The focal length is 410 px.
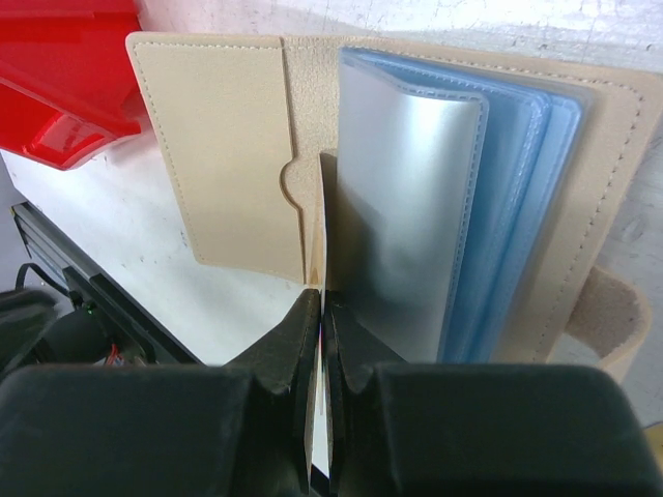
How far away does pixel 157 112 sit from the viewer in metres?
0.152

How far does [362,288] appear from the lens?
13.4 centimetres

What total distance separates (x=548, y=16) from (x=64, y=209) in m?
0.464

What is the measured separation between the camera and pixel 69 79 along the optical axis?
0.560 ft

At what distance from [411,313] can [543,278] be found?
38mm

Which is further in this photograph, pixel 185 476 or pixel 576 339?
pixel 576 339

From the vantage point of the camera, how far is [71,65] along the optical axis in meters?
0.171

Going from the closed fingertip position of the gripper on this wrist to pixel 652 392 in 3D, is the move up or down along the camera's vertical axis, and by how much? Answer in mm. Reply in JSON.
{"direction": "down", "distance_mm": 19}

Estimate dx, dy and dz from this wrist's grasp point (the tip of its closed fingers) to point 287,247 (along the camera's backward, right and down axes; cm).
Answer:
(-2.5, -1.5, -1.8)

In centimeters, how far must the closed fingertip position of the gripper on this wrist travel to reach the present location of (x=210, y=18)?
12.0

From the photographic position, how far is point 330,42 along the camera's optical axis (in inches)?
4.77

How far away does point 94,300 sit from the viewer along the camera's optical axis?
435 mm

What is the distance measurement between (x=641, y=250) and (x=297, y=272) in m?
0.123

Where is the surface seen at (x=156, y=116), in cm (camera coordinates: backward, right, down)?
(-15.3, -6.5, -4.9)

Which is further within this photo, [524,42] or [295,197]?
[295,197]

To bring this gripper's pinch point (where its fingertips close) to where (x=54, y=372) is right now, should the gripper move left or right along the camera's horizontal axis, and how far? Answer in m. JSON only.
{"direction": "left", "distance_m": 0.019}

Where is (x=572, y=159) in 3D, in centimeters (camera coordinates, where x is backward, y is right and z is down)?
(-9.1, 5.5, -2.0)

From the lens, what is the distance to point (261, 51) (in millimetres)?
128

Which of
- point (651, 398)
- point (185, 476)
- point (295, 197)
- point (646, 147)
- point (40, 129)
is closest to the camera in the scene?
point (185, 476)

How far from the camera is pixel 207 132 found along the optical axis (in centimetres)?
15.2

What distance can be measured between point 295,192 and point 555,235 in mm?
92

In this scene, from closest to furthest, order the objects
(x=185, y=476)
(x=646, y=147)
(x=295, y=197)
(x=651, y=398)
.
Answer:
(x=185, y=476) → (x=646, y=147) → (x=651, y=398) → (x=295, y=197)

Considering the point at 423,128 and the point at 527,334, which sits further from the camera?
the point at 527,334

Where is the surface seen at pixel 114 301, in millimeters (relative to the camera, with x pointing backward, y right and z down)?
(-405, -215, 55)

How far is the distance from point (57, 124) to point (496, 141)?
0.215 meters

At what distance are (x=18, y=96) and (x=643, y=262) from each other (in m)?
0.308

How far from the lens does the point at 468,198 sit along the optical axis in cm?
10.1
